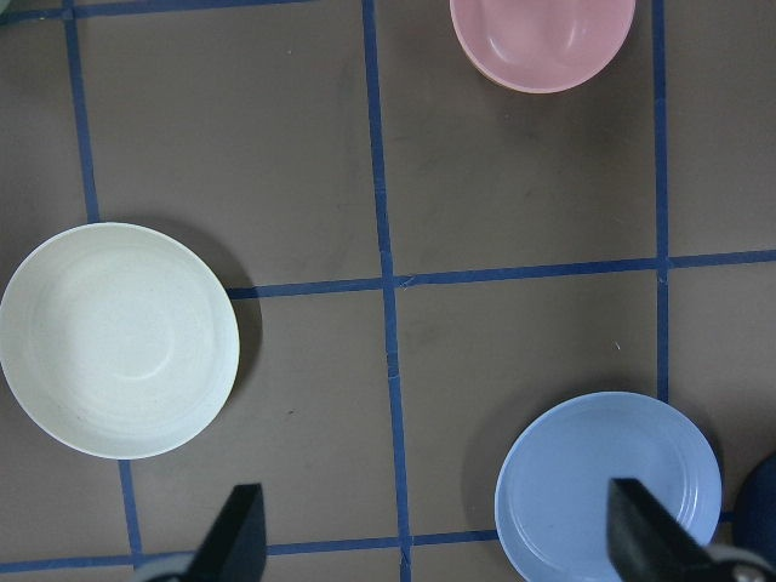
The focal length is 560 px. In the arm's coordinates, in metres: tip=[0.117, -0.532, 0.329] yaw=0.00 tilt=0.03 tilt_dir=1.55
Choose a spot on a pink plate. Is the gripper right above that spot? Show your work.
Pink plate: pixel (531, 45)
Where the gripper would land: (405, 332)
Offset right in the image ≈ 0.105 m
Offset up in the image ≈ 0.238 m
Image right, in the arm's axes = (cos(yaw), sin(yaw)) = (cos(0.00), sin(0.00)) = (1.000, 0.000)
Image up, in the arm's axes = (-sin(yaw), cos(yaw)) = (0.000, 1.000)
Move = offset right · image right + offset up · image up = 0.105 · (1.000, 0.000) + 0.238 · (0.000, 1.000) = (0.105, 0.238) m
Goal = tip + move = (0.117, -0.532) + (0.105, 0.238) = (0.222, -0.294) m
Length of the move = √(0.105² + 0.238²) = 0.260 m
Lined up (within 0.02 m)? 0.260 ≥ 0.02, so no
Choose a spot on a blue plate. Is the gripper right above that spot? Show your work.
Blue plate: pixel (599, 437)
Where the gripper would land: (405, 332)
Offset right in the image ≈ 0.173 m
Offset up in the image ≈ -0.098 m
Image right, in the arm's axes = (cos(yaw), sin(yaw)) = (cos(0.00), sin(0.00)) = (1.000, 0.000)
Image up, in the arm's axes = (-sin(yaw), cos(yaw)) = (0.000, 1.000)
Move = offset right · image right + offset up · image up = 0.173 · (1.000, 0.000) + (-0.098) · (0.000, 1.000) = (0.173, -0.098) m
Goal = tip + move = (0.117, -0.532) + (0.173, -0.098) = (0.290, -0.630) m
Length of the move = √(0.173² + (-0.098)²) = 0.199 m
Lined up (within 0.02 m)? 0.199 ≥ 0.02, so no
